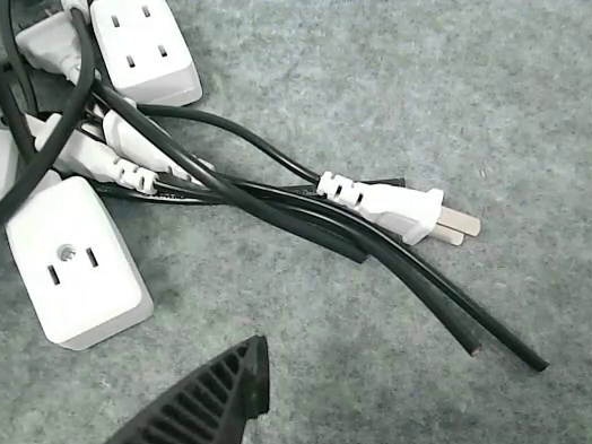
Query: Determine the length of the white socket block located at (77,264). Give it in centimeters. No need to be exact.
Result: Around 5cm
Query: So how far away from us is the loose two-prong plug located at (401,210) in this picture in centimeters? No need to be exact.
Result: Around 17cm
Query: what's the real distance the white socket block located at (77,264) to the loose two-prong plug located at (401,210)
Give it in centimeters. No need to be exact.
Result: Around 10cm
